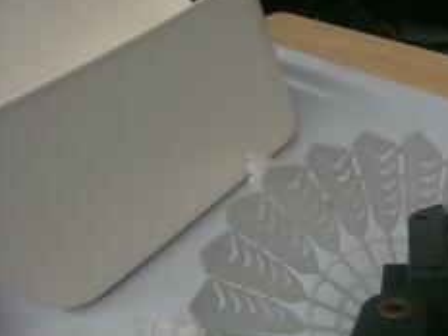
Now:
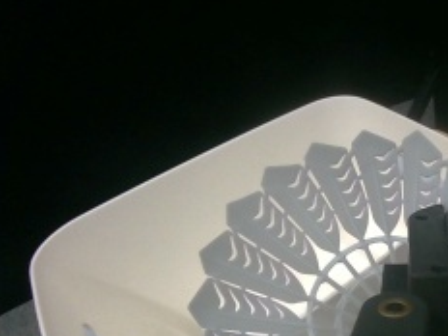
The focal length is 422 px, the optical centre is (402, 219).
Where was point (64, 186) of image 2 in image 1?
out of view
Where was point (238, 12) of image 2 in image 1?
out of view
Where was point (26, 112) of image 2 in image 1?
out of view
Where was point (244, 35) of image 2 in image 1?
out of view
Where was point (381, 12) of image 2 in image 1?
out of view
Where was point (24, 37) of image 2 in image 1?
out of view
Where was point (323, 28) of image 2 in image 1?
out of view
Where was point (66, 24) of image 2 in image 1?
out of view
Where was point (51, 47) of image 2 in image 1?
out of view
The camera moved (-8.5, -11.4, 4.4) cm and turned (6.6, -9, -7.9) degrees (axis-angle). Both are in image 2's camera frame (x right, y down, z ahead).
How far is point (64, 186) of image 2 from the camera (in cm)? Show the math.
Match in image 1: out of view, so can't triangulate
Depth by eye: about 98.1 cm
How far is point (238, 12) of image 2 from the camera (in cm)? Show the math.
Match in image 1: out of view, so can't triangulate
Depth by eye: about 106.1 cm
